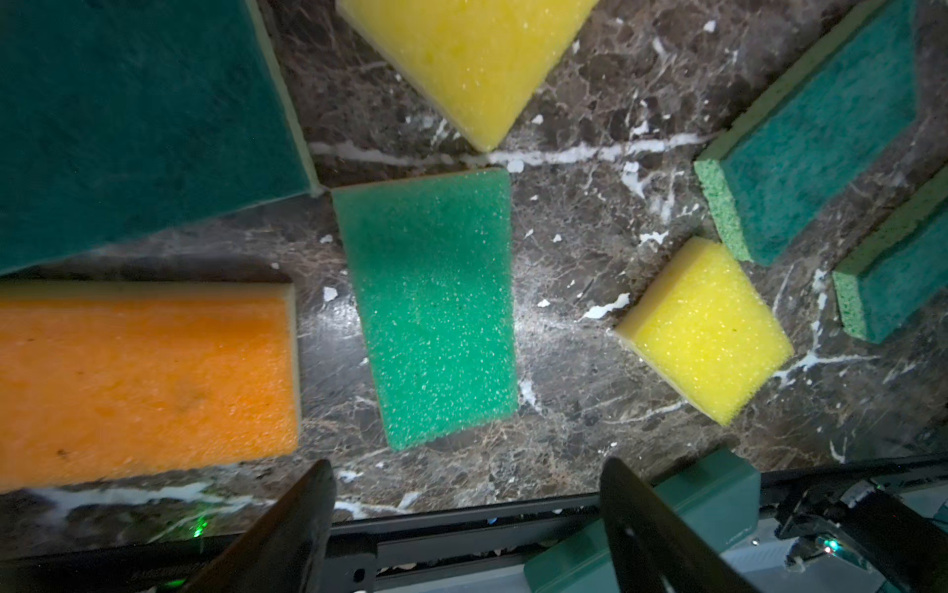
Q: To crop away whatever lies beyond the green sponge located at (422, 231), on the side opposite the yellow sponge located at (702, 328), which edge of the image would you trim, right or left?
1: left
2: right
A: 1
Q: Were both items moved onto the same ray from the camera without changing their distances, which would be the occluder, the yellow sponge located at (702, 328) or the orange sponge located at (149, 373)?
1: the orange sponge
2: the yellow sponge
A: 1
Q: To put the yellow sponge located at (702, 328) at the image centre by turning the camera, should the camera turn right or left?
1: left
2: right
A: 2
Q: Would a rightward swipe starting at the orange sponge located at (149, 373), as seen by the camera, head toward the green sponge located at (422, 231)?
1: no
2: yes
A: 2
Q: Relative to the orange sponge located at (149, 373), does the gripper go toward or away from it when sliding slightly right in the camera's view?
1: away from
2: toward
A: 1
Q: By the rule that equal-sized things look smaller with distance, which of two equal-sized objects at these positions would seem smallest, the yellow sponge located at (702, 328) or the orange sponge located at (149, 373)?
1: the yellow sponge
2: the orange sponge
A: 1
